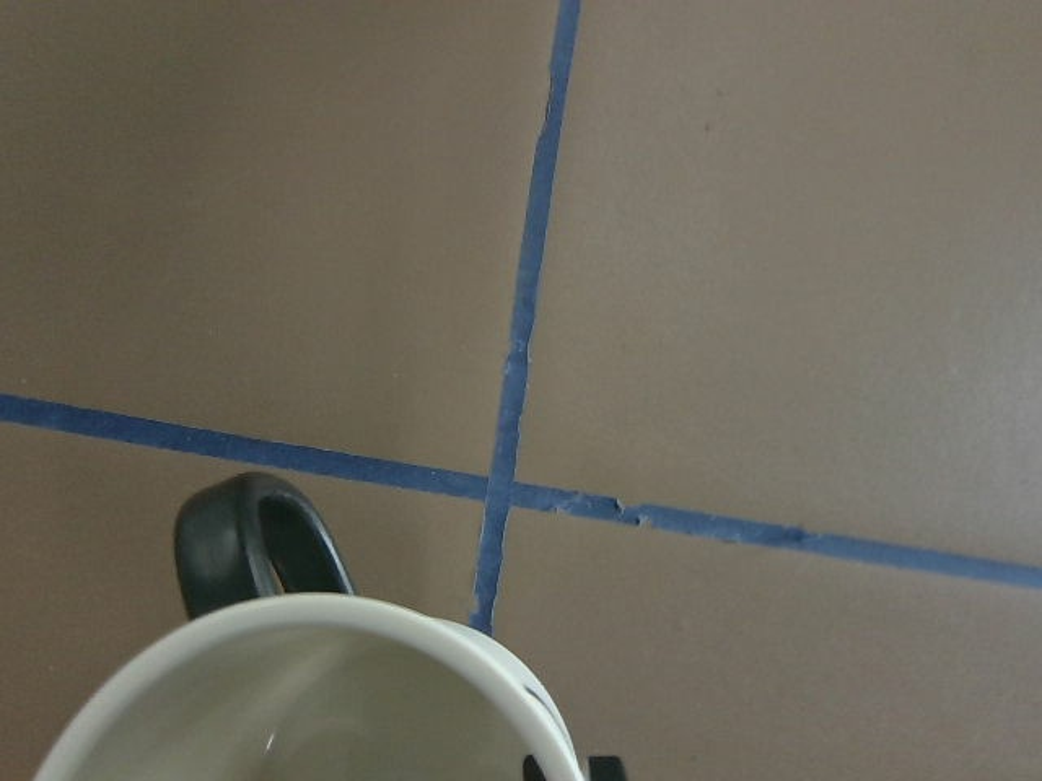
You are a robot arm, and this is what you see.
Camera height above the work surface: 300 mm
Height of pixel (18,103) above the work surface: 0 mm
